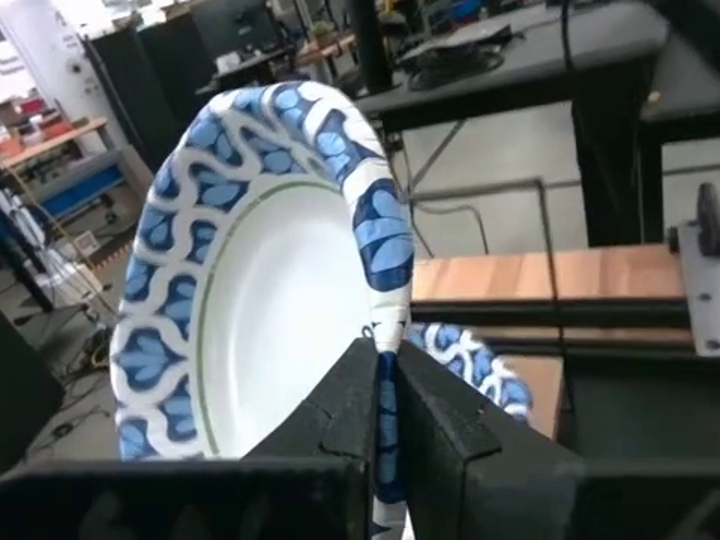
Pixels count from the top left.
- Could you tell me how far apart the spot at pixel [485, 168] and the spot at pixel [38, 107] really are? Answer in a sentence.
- The segment joining the spot at pixel [485, 168] and the spot at pixel [38, 107] has a length of 4.27 meters.
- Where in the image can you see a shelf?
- [515, 275]
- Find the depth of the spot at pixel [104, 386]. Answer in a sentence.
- The spot at pixel [104, 386] has a depth from the camera of 2.26 meters.
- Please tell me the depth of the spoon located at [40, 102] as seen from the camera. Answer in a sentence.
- I can't find the spoon in this picture.
